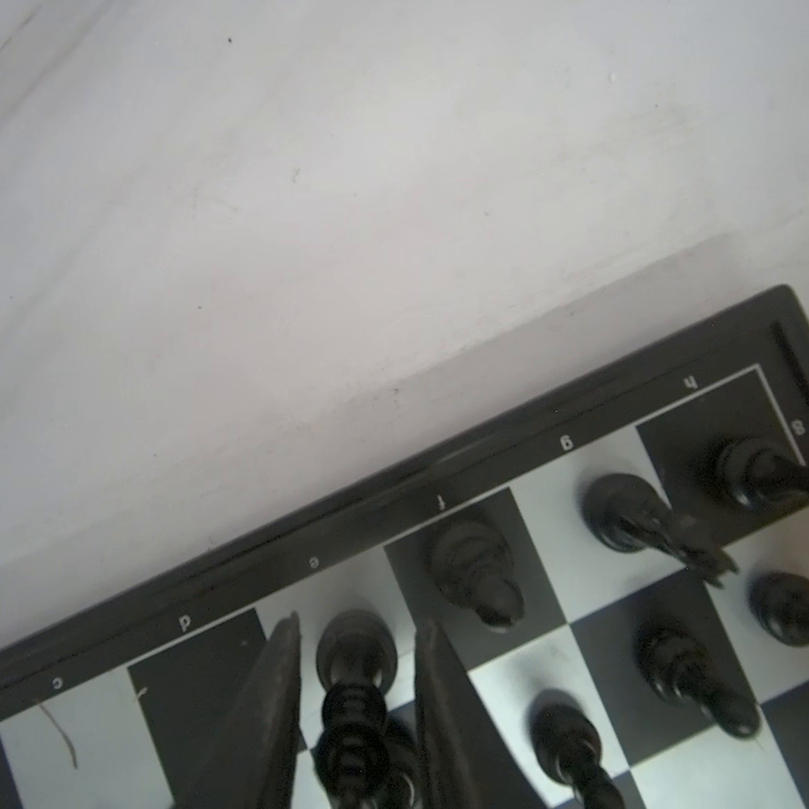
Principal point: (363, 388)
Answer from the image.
**Using the camera's axis convention (x right, y down, z forward), give the vector in millimetres that goes from the gripper's fingertips to the black pawn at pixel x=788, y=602.**
(103, -2, 17)

